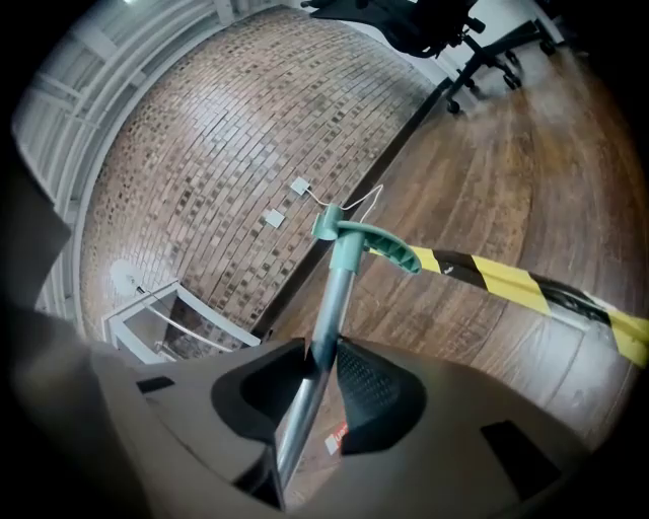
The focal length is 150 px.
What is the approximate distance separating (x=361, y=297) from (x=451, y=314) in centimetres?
22.0

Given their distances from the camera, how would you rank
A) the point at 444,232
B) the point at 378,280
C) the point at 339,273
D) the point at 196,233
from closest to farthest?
1. the point at 339,273
2. the point at 444,232
3. the point at 378,280
4. the point at 196,233

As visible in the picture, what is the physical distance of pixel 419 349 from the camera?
0.564 feet

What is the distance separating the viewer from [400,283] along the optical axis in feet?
0.926

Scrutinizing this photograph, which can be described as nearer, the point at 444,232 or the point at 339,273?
the point at 339,273

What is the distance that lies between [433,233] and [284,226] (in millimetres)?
786

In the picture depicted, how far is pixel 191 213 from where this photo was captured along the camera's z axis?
0.777m

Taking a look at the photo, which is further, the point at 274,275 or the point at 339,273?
the point at 274,275

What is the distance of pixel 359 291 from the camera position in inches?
15.39

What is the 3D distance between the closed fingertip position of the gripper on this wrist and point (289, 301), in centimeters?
91.6

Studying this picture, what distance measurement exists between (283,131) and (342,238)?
1.067 meters

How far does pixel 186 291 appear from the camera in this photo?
792 millimetres

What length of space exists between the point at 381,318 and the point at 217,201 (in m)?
1.042

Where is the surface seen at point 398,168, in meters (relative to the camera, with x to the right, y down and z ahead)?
(0.404, -0.488, 0.711)

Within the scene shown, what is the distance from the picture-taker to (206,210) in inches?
31.25

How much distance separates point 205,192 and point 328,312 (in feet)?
3.613

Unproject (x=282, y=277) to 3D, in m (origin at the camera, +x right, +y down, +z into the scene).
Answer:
(-0.261, 0.120, 0.942)

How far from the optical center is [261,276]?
3.021 feet

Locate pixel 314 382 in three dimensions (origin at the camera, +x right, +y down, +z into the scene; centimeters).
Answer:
(-0.7, 9.2, 9.5)

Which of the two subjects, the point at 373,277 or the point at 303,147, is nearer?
the point at 373,277

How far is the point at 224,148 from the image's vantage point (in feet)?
2.428

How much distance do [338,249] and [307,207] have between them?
0.844m

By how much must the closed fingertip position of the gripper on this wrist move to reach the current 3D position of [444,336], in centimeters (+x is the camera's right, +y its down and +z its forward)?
(16.3, 4.7, 4.7)

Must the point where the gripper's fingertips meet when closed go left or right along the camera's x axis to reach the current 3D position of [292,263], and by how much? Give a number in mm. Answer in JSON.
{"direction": "left", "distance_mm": 187}

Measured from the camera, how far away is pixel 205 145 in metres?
0.708

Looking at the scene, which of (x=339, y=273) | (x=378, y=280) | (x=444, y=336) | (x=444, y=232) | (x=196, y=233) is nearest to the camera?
(x=339, y=273)

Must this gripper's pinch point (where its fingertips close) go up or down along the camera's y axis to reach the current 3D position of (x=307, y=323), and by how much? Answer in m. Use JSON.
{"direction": "down", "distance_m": 0.188}
